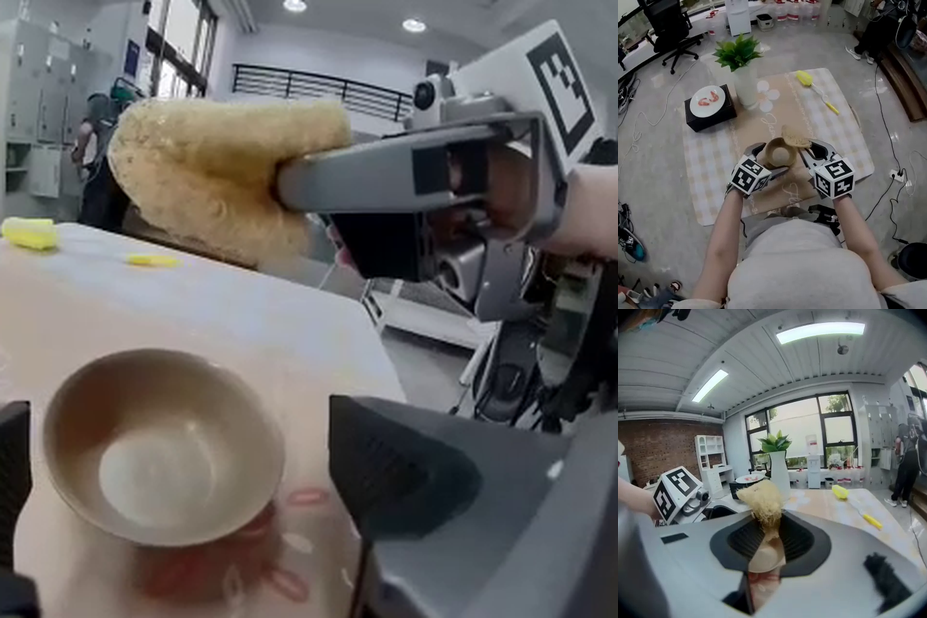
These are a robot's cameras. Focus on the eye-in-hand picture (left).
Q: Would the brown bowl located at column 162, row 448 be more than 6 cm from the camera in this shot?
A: Yes
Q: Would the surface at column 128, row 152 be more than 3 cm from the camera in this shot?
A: Yes
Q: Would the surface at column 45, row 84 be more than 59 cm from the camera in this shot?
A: Yes
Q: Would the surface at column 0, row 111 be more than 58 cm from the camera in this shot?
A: Yes
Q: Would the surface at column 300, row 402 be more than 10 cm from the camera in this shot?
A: Yes
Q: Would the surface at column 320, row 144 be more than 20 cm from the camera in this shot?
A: No
